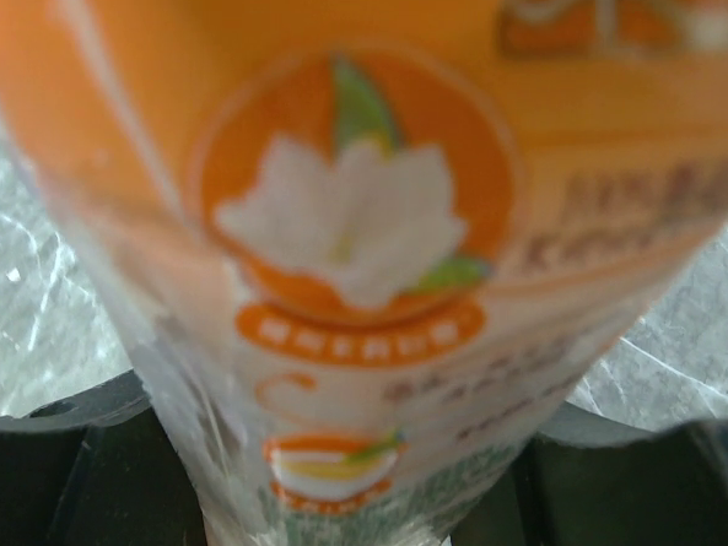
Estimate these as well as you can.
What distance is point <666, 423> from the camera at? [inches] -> Roughly 10 in from the viewpoint.
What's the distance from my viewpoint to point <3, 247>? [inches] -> Close to 14 in.
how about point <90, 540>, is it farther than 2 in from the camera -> yes
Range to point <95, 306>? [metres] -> Point <95, 306> sits about 0.33 m away.
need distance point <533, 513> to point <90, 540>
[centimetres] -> Just about 6 cm.
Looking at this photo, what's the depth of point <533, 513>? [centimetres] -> About 7 cm from the camera.
